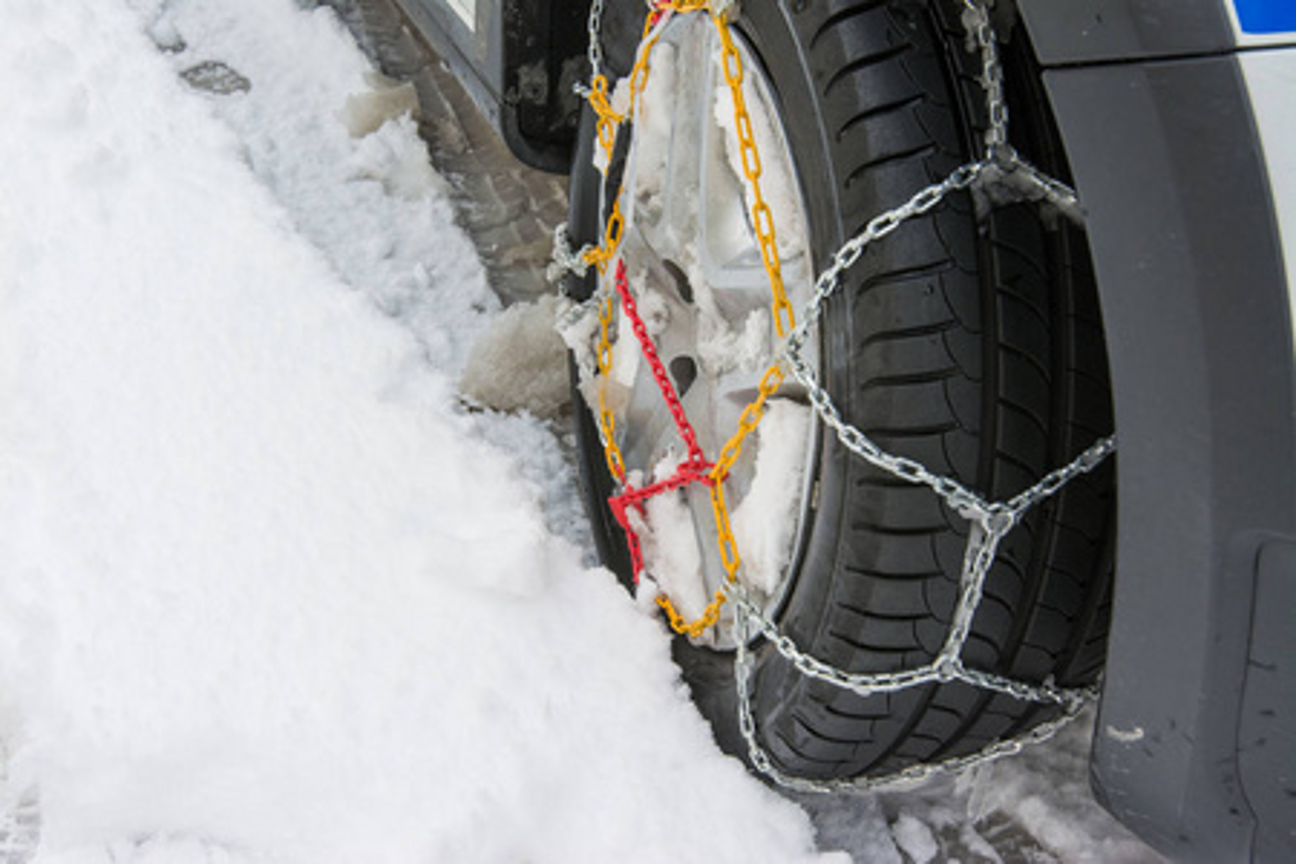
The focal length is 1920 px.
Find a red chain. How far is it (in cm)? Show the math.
Location: (681, 424)
Endpoints: (623, 263), (637, 583)
Size in the image = √((637 − 623)² + (583 − 263)²) = 320 px
Actual size ≈ 20.0 cm
Distance = focal length × actual size / size in the image = 1920 × 20.0 / 320 = 120.0 cm
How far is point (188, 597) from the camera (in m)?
1.25
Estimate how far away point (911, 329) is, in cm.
97.6
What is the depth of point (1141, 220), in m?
0.86
